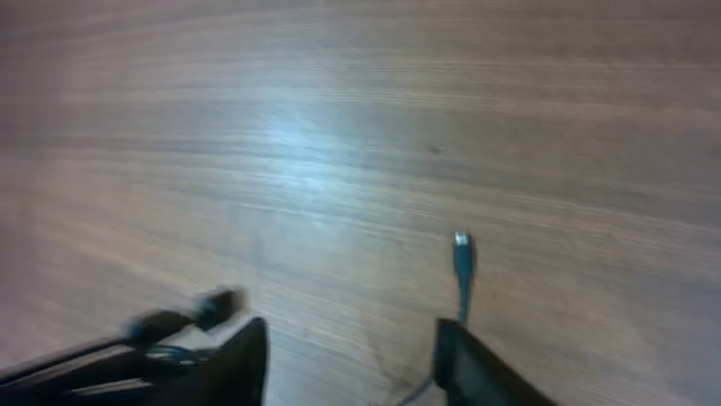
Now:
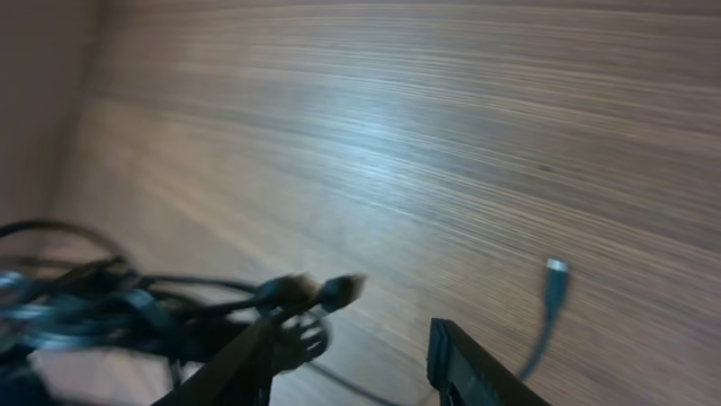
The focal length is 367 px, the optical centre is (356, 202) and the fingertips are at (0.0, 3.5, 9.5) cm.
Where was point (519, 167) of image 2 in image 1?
[412, 153]
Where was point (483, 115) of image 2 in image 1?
[372, 109]
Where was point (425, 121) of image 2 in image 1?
[320, 121]
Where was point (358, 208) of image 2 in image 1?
[270, 217]
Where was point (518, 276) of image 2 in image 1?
[427, 256]
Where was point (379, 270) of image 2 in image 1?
[299, 275]
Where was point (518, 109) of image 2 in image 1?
[402, 100]
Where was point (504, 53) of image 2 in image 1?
[382, 48]
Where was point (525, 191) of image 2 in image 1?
[420, 174]
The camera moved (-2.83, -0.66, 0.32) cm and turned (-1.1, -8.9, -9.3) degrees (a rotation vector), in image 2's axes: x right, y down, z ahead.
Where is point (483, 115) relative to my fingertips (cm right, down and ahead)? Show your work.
Same point in image 1: (372, 109)
Lens distortion: small
Corrected for the turn = (372, 109) rotated by (1.1, 8.9, 9.3) degrees = (446, 108)
Shift in x = 446 - 483 = -37 px
Pixels from centre = 446 - 356 = 90 px
Depth = (focal length * move right - pixels from centre * move ahead) / shift = (367 * (-2.83) - 90 * 0.32) / (-37) = (-1038.61 - 28.8) / (-37) = -1067.41 / (-37) = 28.8 cm
Right of the camera = (x - centre x) * depth / focal length = (483 - 356) * 28.8 / 367 = 10.0 cm
Down from the camera = (y - centre y) * depth / focal length = (115 - 202) * 28.8 / 367 = -6.8 cm
Offset = (right, down, depth) - fingertips = (10.0, -6.8, 28.8) - (0.0, 3.5, 9.5) = (10.0, -10.3, 19.3) cm
Would the fingertips close on that exact spot? no
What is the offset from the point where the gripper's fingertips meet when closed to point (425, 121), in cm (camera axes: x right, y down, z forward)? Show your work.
Same point in image 1: (320, 121)
Lens distortion: small
Corrected for the turn = (320, 121) rotated by (1.1, 8.9, 9.3) degrees = (391, 113)
Shift in x = 391 - 425 = -34 px
Pixels from centre = 391 - 356 = 35 px
Depth = (focal length * move right - pixels from centre * move ahead) / shift = (367 * (-2.83) - 35 * 0.32) / (-34) = (-1038.61 - 11.2) / (-34) = -1049.81 / (-34) = 30.9 cm
Right of the camera = (x - centre x) * depth / focal length = (425 - 356) * 30.9 / 367 = 5.8 cm
Down from the camera = (y - centre y) * depth / focal length = (121 - 202) * 30.9 / 367 = -6.8 cm
Offset = (right, down, depth) - fingertips = (5.8, -6.8, 30.9) - (0.0, 3.5, 9.5) = (5.8, -10.3, 21.4) cm
Would the fingertips close on that exact spot? no
